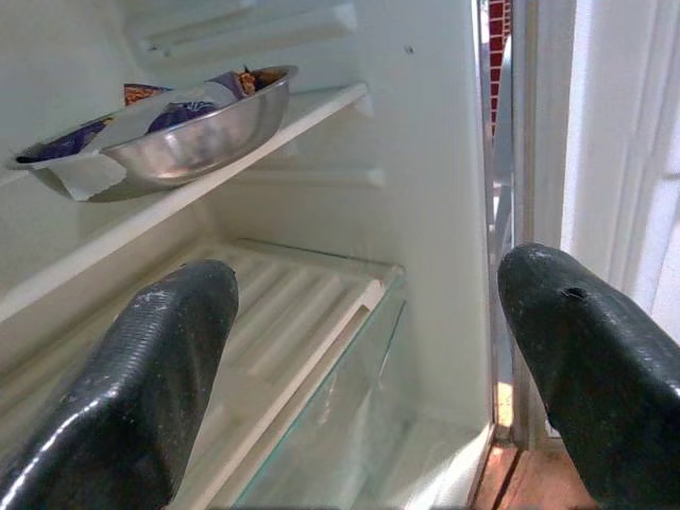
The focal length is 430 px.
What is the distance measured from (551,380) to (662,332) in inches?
0.91

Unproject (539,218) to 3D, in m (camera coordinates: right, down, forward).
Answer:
(0.149, -0.028, 0.325)

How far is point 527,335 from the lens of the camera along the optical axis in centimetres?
8.8

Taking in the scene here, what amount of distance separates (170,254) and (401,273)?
288 mm

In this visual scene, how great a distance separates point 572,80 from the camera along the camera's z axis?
0.838 ft

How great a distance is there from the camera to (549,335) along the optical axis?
7.9 centimetres

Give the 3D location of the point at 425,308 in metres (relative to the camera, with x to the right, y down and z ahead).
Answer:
(0.084, 0.054, 0.432)

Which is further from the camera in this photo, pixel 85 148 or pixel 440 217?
pixel 440 217

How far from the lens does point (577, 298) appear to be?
7.1cm

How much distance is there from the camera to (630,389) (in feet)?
0.199

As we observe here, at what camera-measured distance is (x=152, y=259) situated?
0.510 m

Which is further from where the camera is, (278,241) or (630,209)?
(278,241)

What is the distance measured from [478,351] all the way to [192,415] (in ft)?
1.297

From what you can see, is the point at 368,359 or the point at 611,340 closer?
the point at 611,340

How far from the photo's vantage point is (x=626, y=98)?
0.236 meters

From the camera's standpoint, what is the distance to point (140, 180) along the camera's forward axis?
0.701 ft

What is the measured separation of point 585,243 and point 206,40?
1.149 ft

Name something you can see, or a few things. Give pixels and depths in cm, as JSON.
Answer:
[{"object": "steel bowl", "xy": [182, 132], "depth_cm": 20.9}]
